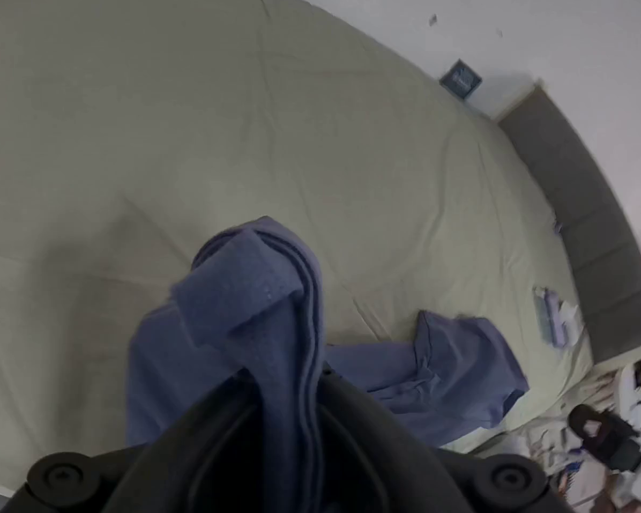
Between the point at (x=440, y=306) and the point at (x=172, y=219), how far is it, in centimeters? 34.9 centimeters.
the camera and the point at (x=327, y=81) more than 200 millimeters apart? Yes.
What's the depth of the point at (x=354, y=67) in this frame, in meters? 0.582 meters.
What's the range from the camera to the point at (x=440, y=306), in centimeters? 39.9 centimeters.
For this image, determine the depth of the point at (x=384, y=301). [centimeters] 34.9 centimeters.
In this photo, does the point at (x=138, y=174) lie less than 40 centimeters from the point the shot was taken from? Yes.
